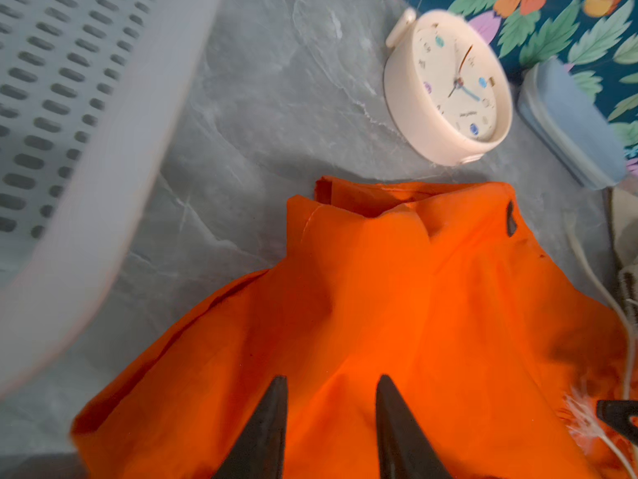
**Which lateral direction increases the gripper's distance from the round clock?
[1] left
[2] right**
1

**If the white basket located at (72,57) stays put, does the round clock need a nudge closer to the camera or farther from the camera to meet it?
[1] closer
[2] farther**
1

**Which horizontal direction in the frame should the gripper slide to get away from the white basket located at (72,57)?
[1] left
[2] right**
2

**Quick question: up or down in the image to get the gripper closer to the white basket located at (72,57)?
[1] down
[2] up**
2

